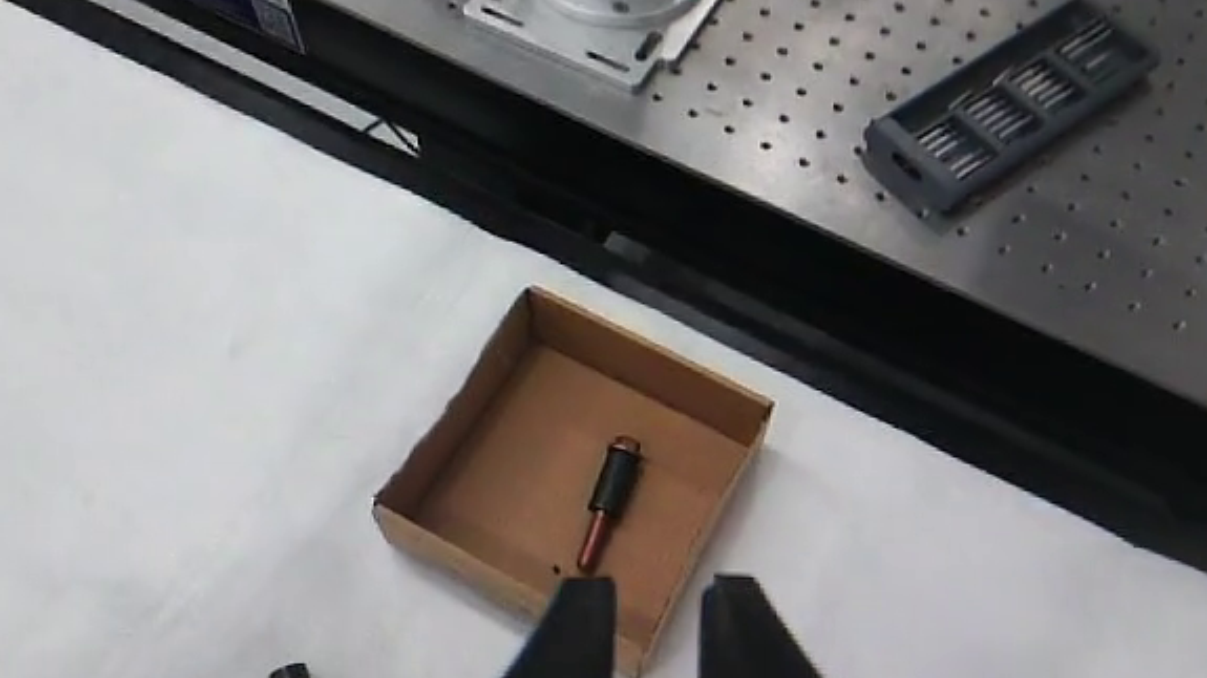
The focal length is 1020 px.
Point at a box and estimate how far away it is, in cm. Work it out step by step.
Position in the image: (464, 551)
Edge pixels: (500, 605), (638, 336)
Span in pixels = sqrt((638 - 500)^2 + (605 - 336)^2) = 302 px
Actual span ≈ 15.2 cm
Distance = focal length * actual span / span in pixels = 1020 * 15.2 / 302 = 51.3 cm
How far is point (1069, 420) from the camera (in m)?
0.58
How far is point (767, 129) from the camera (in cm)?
59.7
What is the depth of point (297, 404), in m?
0.57
